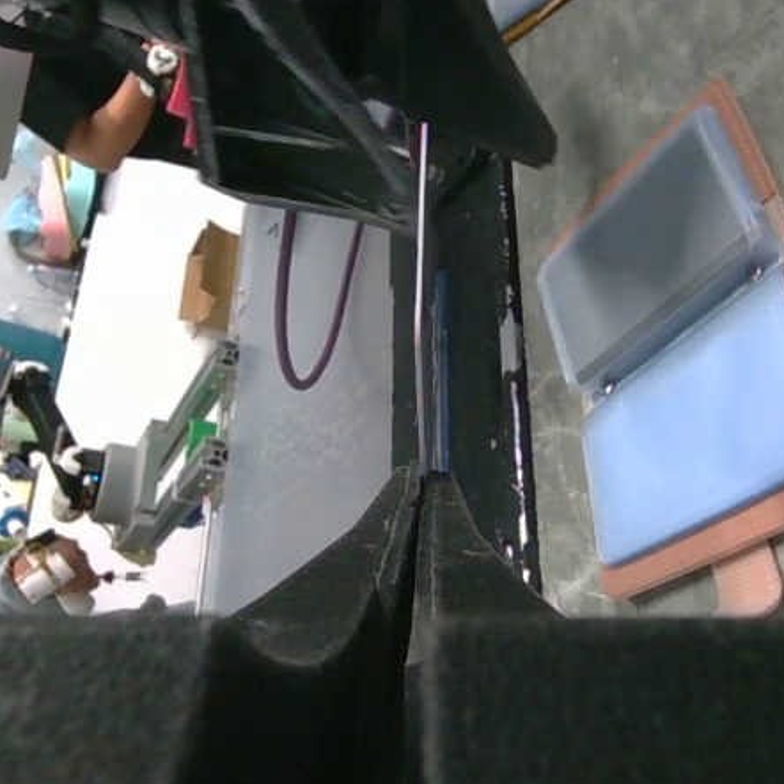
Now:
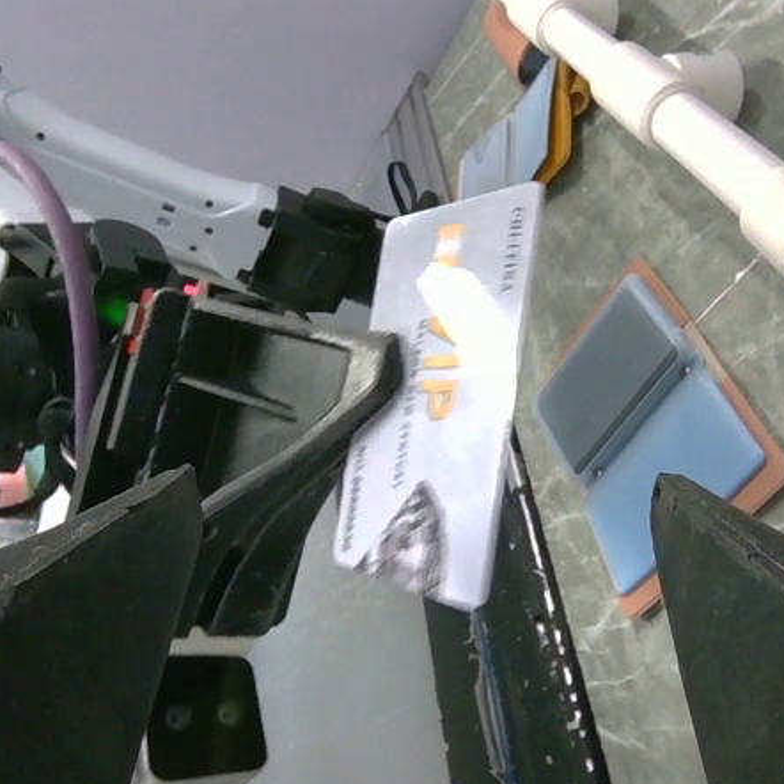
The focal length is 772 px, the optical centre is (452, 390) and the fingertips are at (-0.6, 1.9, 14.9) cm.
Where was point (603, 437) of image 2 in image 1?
[625, 340]
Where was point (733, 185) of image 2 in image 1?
out of view
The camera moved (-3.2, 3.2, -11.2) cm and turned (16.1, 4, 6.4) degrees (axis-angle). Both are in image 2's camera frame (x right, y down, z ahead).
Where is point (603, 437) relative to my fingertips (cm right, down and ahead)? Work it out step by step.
In image 1: (625, 340)
Lens distortion: small
Without the rotation = (625, 340) rotated by (-16.1, -4, -6.4) degrees = (577, 542)
Shift in y = 542 - 437 = 105 px
Pixels from centre = 542 - 390 = 152 px
Depth = (focal length × move down - pixels from centre × move ahead) / shift = (772 × 3.2 - 152 × (-11.2)) / 105 = (2470.4 - (-1702.4)) / 105 = 4172.8 / 105 = 39.7 cm
Right of the camera = (x - centre x) × depth / focal length = (603 - 452) × 39.7 / 772 = 7.8 cm
Down from the camera = (y - centre y) × depth / focal length = (437 - 390) × 39.7 / 772 = 2.4 cm
From the fingertips = (right, down, depth) - fingertips = (7.8, 2.4, 39.7) - (-0.6, 1.9, 14.9) = (8.4, 0.5, 24.8) cm
Would closing now pinch that exact spot? no
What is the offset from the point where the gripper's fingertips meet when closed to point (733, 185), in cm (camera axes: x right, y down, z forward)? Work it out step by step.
In image 1: out of view, so can't triangulate
Estimated depth ≈ 29.0 cm
Right of the camera = (x - centre x) × depth / focal length = (733 - 452) × 29.0 / 772 = 10.6 cm
Down from the camera = (y - centre y) × depth / focal length = (185 - 390) × 29.0 / 772 = -7.7 cm
From the fingertips = (right, down, depth) - fingertips = (10.6, -7.7, 29.0) - (-0.6, 1.9, 14.9) = (11.2, -9.6, 14.1) cm
Would closing now pinch that exact spot? no
